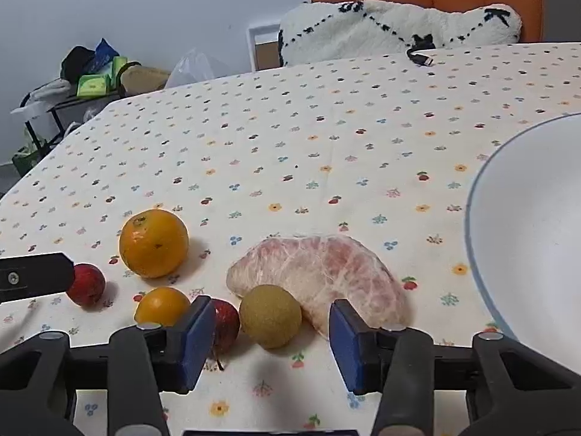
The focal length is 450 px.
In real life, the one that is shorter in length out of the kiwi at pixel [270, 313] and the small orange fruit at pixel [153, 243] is the kiwi.
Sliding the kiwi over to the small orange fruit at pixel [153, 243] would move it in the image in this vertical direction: up.
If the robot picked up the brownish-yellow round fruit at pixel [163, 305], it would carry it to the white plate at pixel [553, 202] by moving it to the right in the frame.
